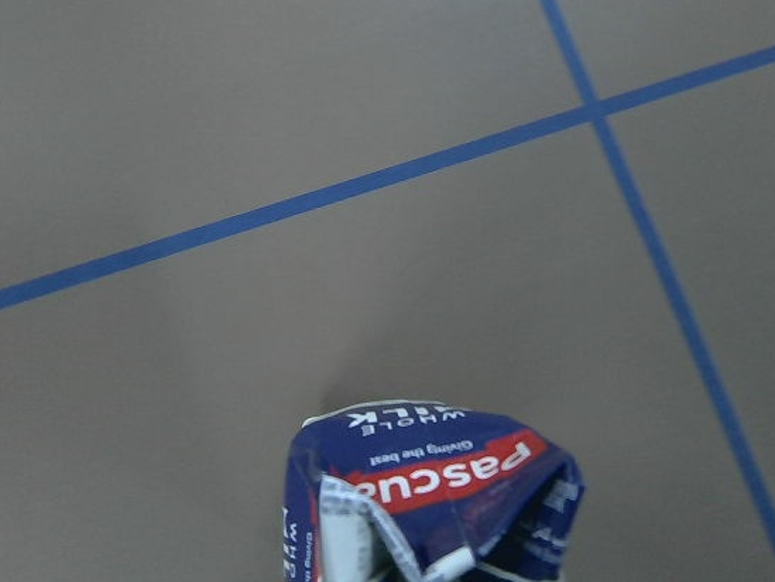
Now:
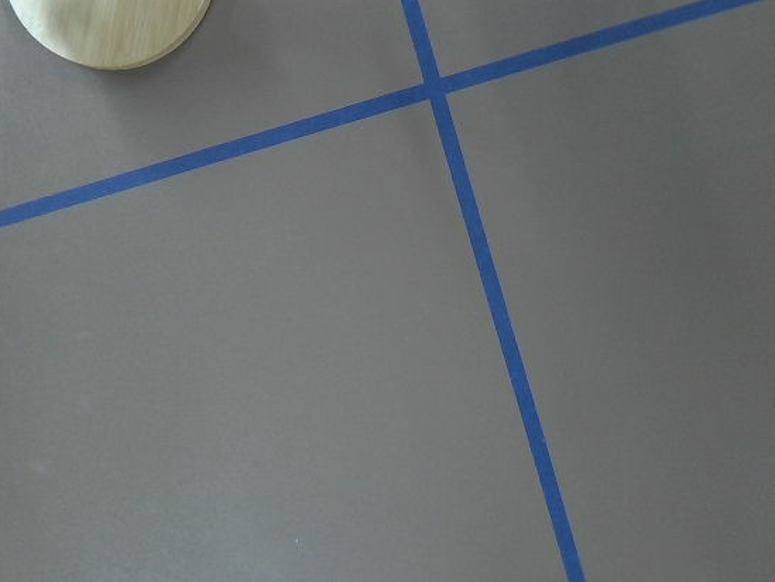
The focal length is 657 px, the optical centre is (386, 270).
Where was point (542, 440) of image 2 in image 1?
out of view
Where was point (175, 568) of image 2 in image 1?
out of view
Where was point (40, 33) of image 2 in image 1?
out of view
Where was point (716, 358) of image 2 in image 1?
out of view
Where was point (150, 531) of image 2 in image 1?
out of view
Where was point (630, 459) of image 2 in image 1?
out of view
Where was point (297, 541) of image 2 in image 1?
out of view
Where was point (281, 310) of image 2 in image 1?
out of view
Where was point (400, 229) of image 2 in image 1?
out of view
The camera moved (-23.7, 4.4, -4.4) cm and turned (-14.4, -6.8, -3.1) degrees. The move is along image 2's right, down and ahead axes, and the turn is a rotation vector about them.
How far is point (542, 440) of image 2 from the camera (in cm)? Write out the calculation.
Match in image 1: out of view, so can't triangulate
Depth ≈ 39.6 cm
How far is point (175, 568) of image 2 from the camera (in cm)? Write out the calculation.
Match in image 1: out of view, so can't triangulate
Depth ≈ 40.6 cm
